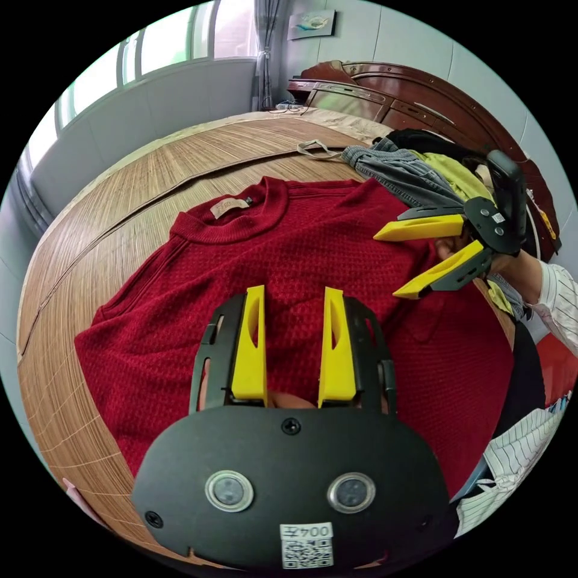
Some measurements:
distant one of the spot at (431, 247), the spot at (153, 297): The spot at (431, 247).
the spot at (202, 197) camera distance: 29 cm.
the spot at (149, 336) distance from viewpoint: 15 cm.
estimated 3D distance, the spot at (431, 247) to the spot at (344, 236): 19 cm.
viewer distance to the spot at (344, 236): 23 cm.
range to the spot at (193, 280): 18 cm.
